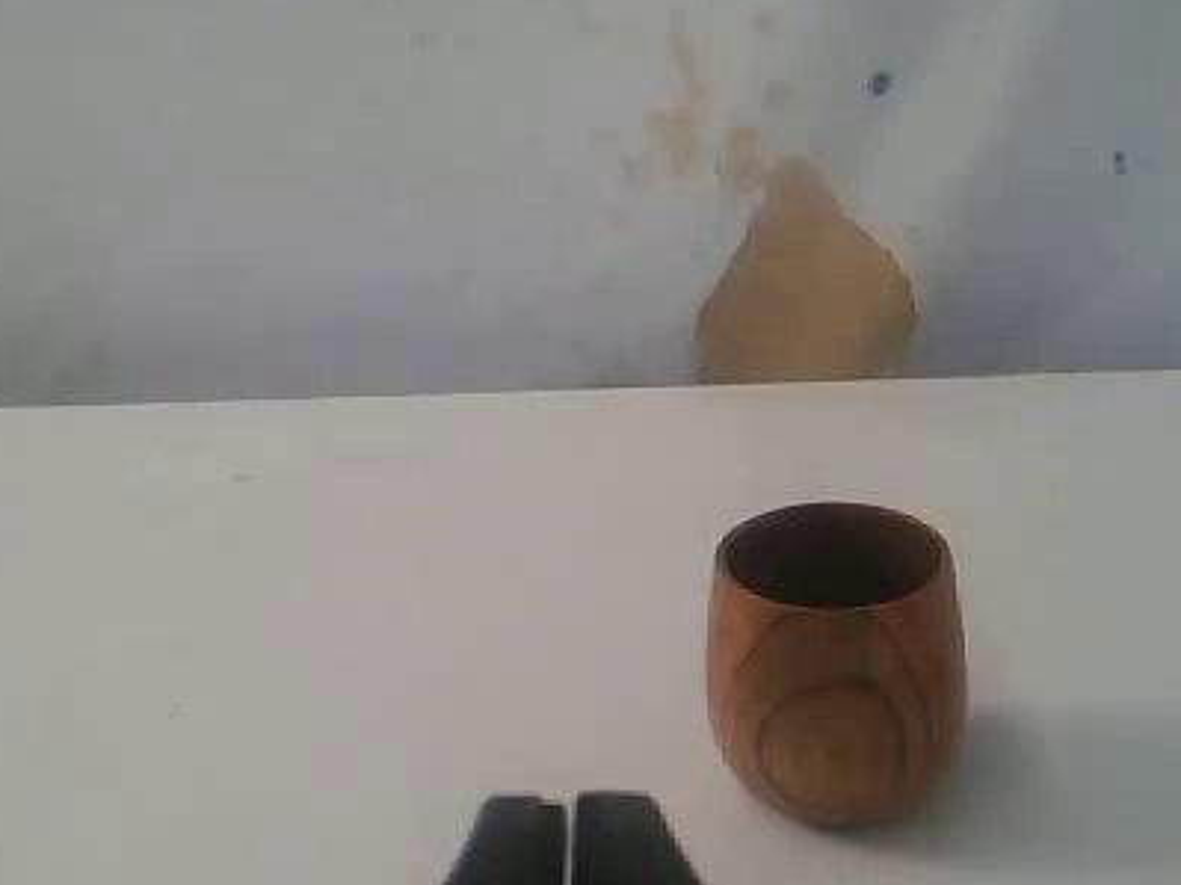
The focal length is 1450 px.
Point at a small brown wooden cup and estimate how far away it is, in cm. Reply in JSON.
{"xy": [833, 628], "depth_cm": 38.7}
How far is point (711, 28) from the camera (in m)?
0.704
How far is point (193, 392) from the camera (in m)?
0.832
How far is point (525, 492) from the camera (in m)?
0.651
